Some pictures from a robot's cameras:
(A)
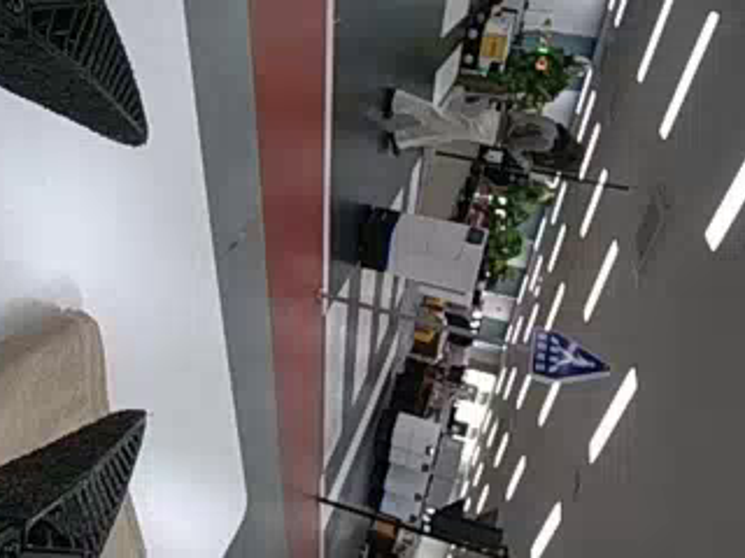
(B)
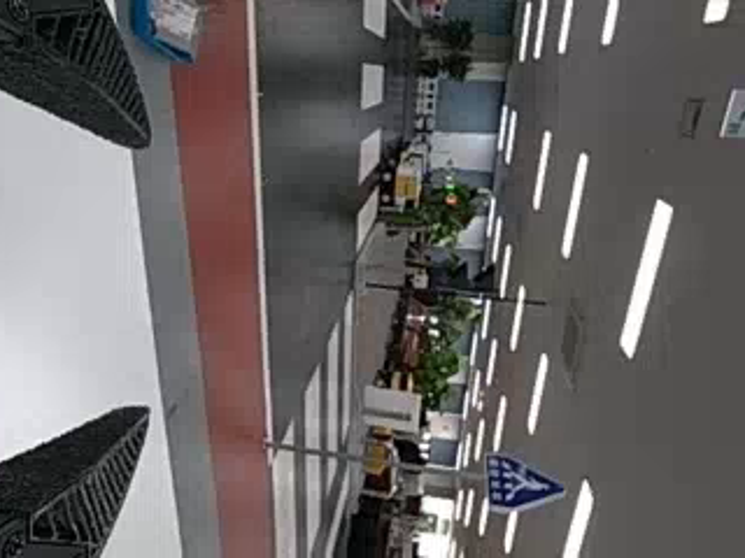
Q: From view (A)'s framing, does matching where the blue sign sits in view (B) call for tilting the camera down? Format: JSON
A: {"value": "no"}
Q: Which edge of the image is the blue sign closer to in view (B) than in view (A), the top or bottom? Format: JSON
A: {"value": "bottom"}
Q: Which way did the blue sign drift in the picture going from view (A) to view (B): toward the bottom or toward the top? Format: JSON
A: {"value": "toward the bottom"}
